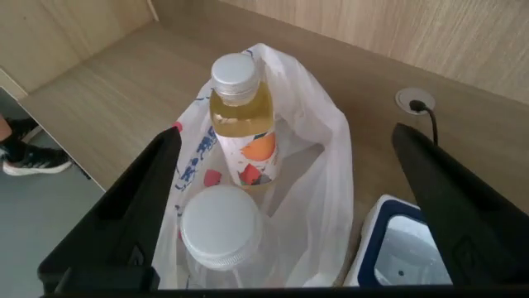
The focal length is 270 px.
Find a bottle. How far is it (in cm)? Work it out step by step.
Pixel: (241, 108)
Endpoints: (212, 125), (273, 115)
Size in pixels = √((273 - 212)² + (125 - 115)²) = 62 px
Real size ≈ 6.0 cm
Distance from the camera = focal length × real size / size in pixels = 270 × 6.0 / 62 = 26.1 cm
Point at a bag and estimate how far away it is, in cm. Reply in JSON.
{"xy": [306, 203], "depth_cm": 32.4}
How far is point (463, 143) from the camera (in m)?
0.394
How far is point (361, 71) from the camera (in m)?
0.492
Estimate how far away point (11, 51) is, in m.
0.458
